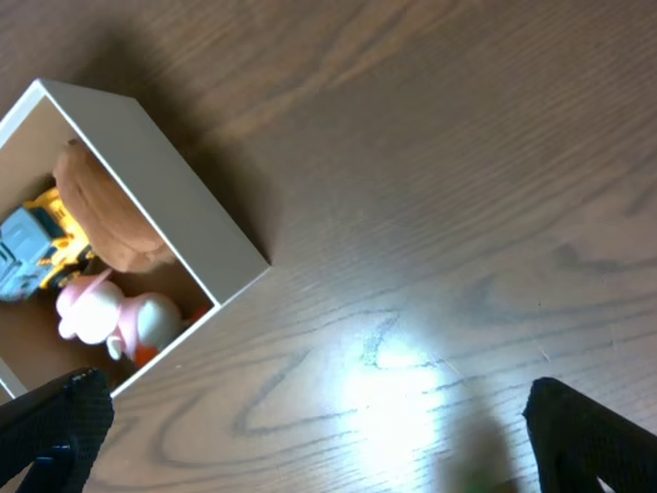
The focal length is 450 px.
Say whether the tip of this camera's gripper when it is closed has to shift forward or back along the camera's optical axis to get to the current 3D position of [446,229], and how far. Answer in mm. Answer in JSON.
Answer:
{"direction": "forward", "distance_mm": 247}

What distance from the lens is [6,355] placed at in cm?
33.7

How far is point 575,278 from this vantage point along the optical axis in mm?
331

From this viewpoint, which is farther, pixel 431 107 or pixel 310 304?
pixel 310 304

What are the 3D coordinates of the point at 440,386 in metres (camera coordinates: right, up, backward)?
(0.091, -0.114, -0.365)

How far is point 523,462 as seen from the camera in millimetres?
363

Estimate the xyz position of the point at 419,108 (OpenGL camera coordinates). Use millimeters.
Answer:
(67, 102, -330)

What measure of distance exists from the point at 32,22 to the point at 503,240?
1.424 feet

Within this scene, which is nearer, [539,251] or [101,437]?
[101,437]

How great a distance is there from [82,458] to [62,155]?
30.3 cm

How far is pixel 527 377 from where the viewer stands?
350 mm

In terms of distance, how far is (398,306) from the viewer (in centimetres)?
36.0

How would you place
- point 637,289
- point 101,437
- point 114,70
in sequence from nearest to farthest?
point 101,437, point 637,289, point 114,70

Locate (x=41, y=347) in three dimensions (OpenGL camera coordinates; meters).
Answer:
(-0.240, -0.084, -0.362)

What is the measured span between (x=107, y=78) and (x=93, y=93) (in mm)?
66

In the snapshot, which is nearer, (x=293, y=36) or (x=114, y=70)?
(x=293, y=36)

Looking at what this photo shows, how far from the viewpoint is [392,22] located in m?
0.322

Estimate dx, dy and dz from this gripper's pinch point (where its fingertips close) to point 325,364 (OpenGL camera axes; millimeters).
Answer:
(0, -67, -286)

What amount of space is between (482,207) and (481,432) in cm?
18.3

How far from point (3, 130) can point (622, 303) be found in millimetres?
448

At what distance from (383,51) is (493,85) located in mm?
82

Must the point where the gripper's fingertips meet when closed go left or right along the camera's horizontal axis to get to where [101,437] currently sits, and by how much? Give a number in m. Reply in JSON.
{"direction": "left", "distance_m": 0.045}

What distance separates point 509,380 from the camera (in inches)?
13.90

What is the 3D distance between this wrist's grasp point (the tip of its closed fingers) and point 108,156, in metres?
0.253

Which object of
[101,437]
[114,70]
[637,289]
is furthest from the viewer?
[114,70]

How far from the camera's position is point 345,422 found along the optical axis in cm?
38.7

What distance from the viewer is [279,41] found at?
0.340m
